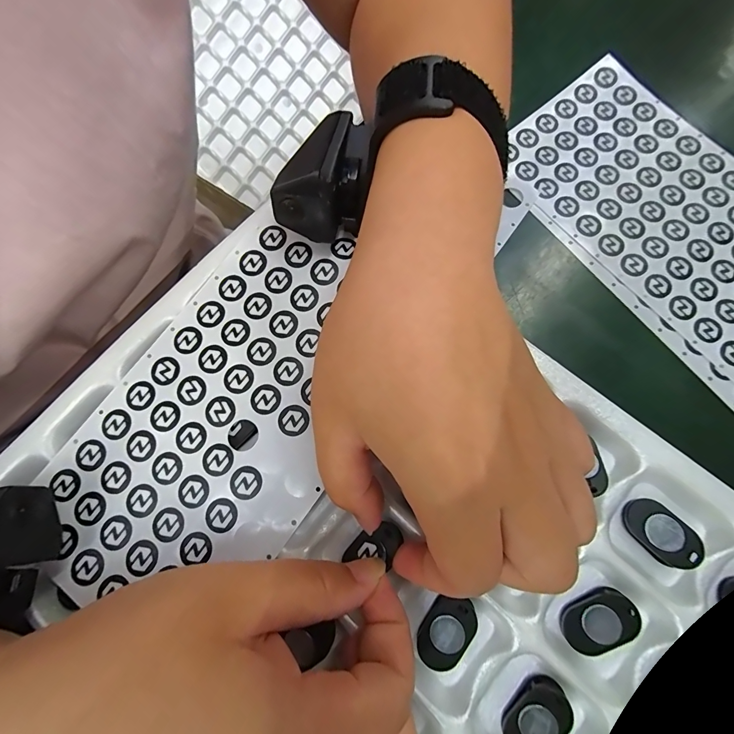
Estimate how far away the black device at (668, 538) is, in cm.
15.4
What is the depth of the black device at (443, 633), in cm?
14.8
